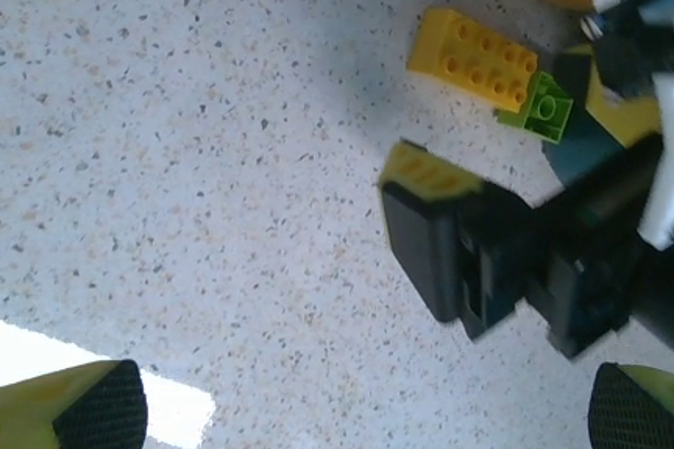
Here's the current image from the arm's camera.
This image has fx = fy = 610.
Operator: If every pixel's y were replaced by height minus y, which side would the green lego at 543,116 land on, left or right?
Robot: right
Operator: Does the yellow lego at 457,50 come before or after the image centre in a right-to-left scan?
Robot: before
